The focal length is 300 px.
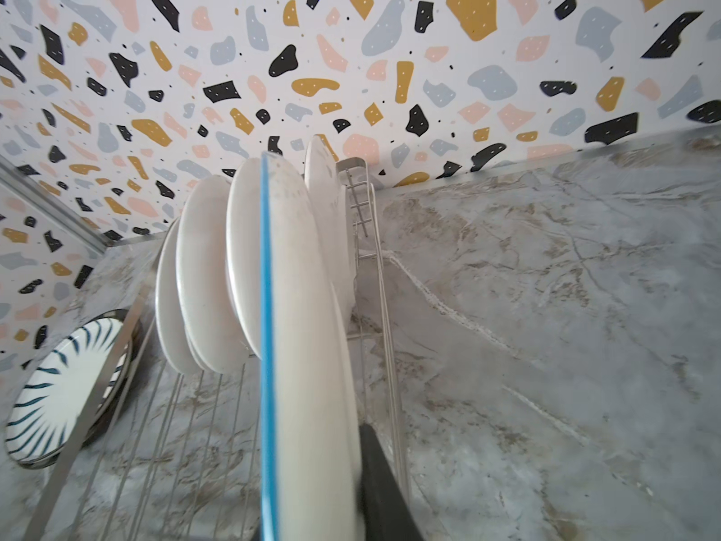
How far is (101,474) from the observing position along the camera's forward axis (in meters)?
0.362

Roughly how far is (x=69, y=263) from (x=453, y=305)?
2.791ft

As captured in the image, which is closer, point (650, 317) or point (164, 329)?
point (164, 329)

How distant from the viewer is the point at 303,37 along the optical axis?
37.5cm

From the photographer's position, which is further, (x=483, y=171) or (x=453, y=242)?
(x=483, y=171)

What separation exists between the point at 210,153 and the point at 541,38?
0.498 metres

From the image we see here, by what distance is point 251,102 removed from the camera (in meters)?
0.441

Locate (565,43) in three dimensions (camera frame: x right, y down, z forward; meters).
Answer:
(0.232, -0.243, 0.365)

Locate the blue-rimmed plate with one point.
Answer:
(308, 374)

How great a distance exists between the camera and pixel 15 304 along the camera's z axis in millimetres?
564

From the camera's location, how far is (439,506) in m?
0.260

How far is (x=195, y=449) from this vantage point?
0.346m

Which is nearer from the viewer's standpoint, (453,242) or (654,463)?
(654,463)

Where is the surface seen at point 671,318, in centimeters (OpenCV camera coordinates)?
(27.4, 4.0, 29.3)

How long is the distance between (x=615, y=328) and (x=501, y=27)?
1.056ft

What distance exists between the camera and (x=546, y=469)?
0.257 metres

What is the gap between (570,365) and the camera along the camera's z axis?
0.293 m

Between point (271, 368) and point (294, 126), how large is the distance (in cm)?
47.3
